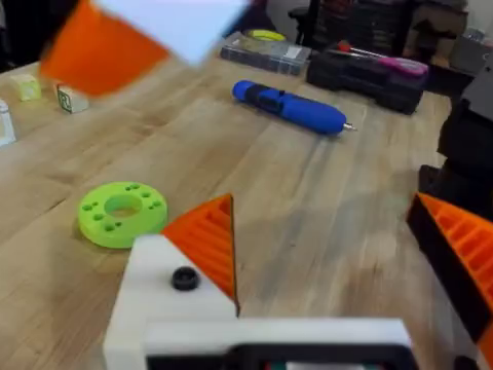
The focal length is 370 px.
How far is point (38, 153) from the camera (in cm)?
47.3
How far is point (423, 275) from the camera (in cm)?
39.4
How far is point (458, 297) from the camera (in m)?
0.16
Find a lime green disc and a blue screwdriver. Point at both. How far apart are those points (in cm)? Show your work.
Lime green disc: at (122, 209), depth: about 40.5 cm
Blue screwdriver: at (312, 114), depth: about 60.5 cm
Difference in the image plane: about 28.5 cm
Depth difference = 60.5 - 40.5 = 20.0 cm
Straight-line distance = sqrt(difference in the image plane^2 + depth difference^2) = sqrt(28.5^2 + 20.0^2) = 34.8 cm
